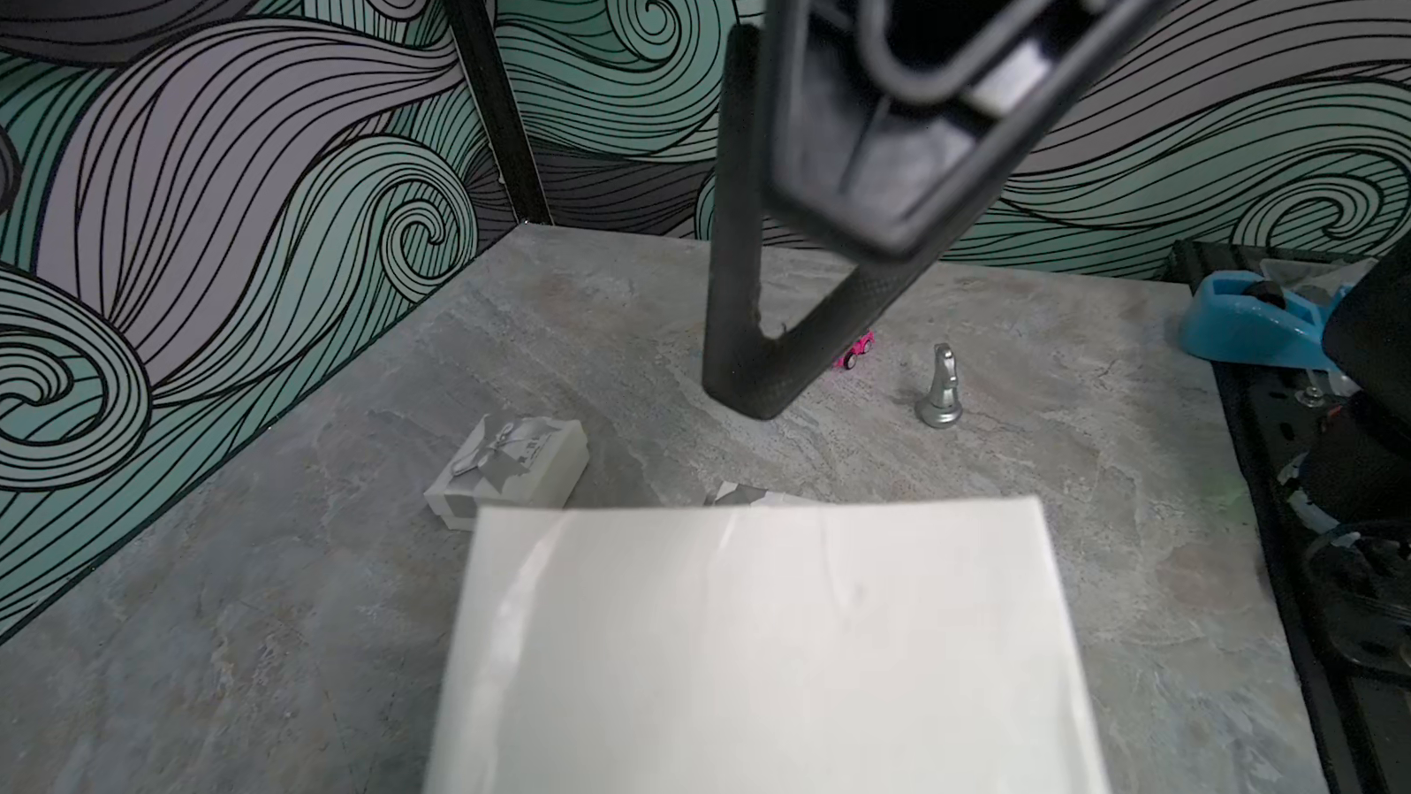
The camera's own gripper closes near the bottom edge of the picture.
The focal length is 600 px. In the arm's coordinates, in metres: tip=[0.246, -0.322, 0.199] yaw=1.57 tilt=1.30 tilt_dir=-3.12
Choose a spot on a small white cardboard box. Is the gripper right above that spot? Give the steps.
Small white cardboard box: at (736, 672)
Where the gripper would land: (764, 773)
Gap right in the picture ≈ 0.001 m
Gap up in the picture ≈ -0.006 m (measured in the arm's xy plane; from this camera angle, the point appears above the landing spot)
Picture right, in the arm's axes = (cos(yaw), sin(yaw)) = (cos(1.57), sin(1.57)) = (0.001, 1.000)
Picture up, in the arm's axes = (-sin(yaw), cos(yaw)) = (-1.000, 0.001)
Move = gap right * picture right + gap up * picture up = 0.001 * (0.001, 1.000) + (-0.006) * (-1.000, 0.001) = (0.006, 0.001) m
New position = tip + move = (0.246, -0.322) + (0.006, 0.001) = (0.252, -0.321) m
Distance to move = sqrt(0.006^2 + 0.001^2) = 0.006 m
Lined up (within 0.02 m)? 0.006 < 0.02, so yes
